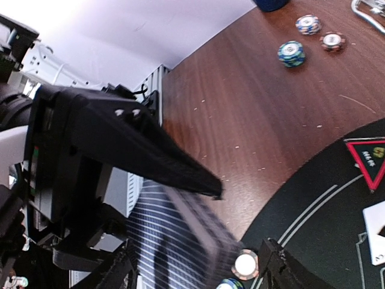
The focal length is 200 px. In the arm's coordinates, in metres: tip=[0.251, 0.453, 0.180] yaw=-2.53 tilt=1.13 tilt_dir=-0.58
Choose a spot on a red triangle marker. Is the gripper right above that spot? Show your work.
Red triangle marker: at (370, 160)
Going straight down, the gripper lands at: (198, 252)
Gap right in the picture ≈ 0.120 m
Gap up in the picture ≈ 0.068 m
Picture right, in the arm's axes = (cos(yaw), sin(yaw)) = (cos(-2.53), sin(-2.53)) = (-0.819, -0.574)
Picture up, in the arm's axes = (-sin(yaw), cos(yaw)) = (0.574, -0.819)
Move = gap right × picture right + gap up × picture up = 0.120 × (-0.819, -0.574) + 0.068 × (0.574, -0.819) = (-0.059, -0.125) m
Goal = tip + move = (0.251, 0.453) + (-0.059, -0.125) = (0.192, 0.328) m
Length of the move = √((-0.059)² + (-0.125)²) = 0.138 m
Lined up (within 0.02 m)? 0.138 ≥ 0.02, so no
